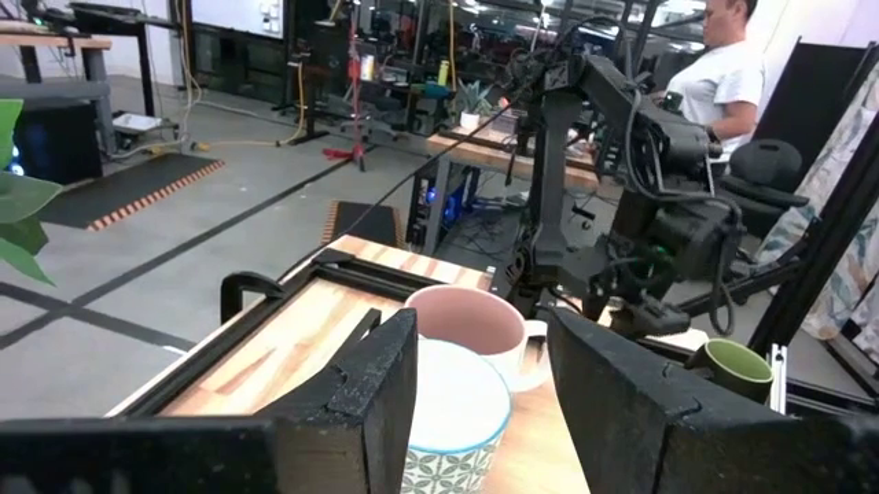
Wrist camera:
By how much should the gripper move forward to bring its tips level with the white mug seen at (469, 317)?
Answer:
Looks like 227 millimetres.
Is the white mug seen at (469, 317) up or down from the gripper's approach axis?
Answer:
You'd move down.
